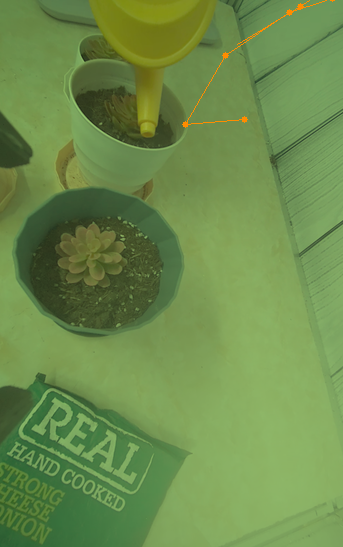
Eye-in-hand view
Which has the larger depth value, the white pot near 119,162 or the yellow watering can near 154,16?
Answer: the white pot
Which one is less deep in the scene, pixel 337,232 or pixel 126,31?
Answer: pixel 126,31
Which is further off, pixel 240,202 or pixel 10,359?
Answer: pixel 240,202
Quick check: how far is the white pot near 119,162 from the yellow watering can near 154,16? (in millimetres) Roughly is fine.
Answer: approximately 121 mm
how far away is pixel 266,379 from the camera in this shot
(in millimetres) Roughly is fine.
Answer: approximately 365 mm
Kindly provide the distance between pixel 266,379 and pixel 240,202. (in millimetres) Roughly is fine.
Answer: approximately 313 mm
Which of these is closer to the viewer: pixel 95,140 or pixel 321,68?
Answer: pixel 95,140
